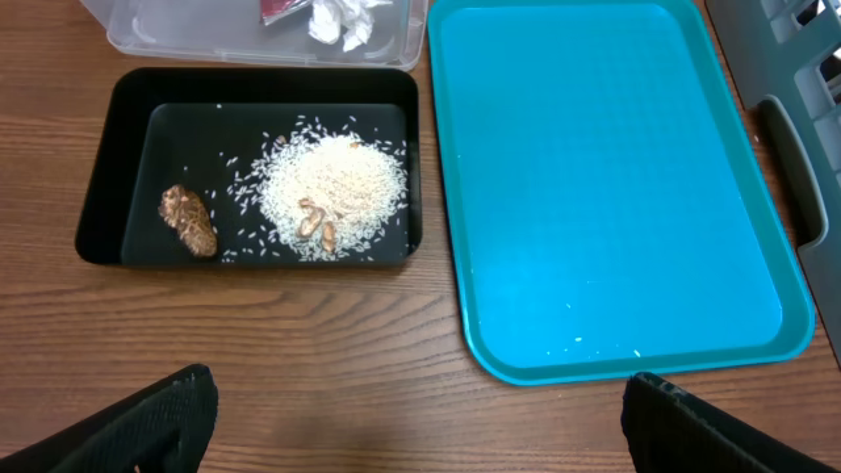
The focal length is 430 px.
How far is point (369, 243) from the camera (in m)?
0.376
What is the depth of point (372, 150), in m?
0.406
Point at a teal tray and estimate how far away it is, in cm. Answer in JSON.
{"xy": [628, 276], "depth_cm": 38.1}
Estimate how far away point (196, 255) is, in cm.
34.1
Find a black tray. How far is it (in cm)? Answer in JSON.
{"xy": [188, 113], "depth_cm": 41.0}
